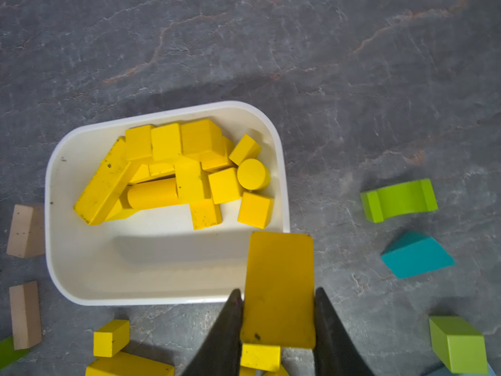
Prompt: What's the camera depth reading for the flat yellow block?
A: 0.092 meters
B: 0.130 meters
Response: A

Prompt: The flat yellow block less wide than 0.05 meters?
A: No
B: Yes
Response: B

